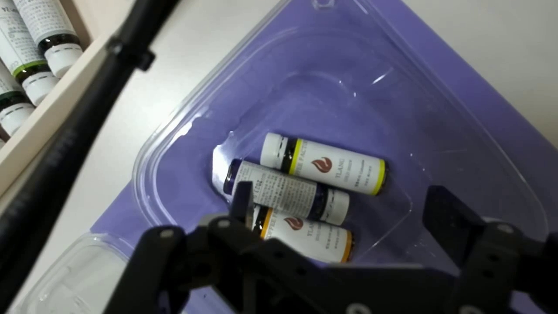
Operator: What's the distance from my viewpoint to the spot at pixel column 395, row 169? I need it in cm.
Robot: 21.7 cm
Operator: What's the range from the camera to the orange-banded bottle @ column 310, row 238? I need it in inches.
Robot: 7.9 in
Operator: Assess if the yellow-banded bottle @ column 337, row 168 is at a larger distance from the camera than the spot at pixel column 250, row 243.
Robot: yes
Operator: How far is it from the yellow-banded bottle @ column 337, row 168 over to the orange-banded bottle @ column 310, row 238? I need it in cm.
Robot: 4.7 cm
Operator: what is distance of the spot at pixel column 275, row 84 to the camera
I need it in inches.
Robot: 8.4 in
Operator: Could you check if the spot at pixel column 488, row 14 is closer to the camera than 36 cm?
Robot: yes
